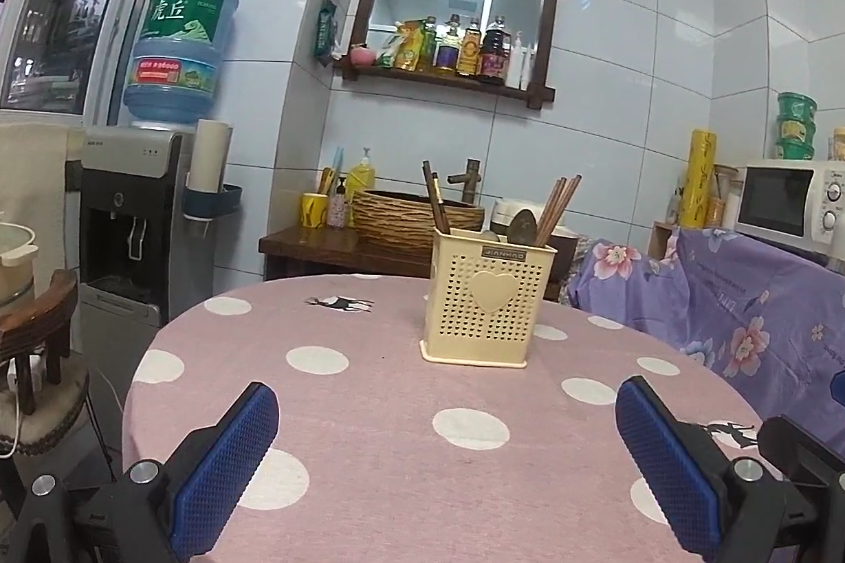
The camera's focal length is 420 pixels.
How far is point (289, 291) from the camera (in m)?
0.661
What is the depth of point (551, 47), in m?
1.377
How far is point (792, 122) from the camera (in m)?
0.905
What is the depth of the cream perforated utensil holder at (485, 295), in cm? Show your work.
Physical size: about 13.4 cm
Edge pixels: (428, 295), (537, 309)
Apparent size = sqrt((537 - 428)^2 + (309 - 295)^2) = 110 px
Depth = focal length * physical size / apparent size = 420 * 13.4 / 110 = 51.2 cm
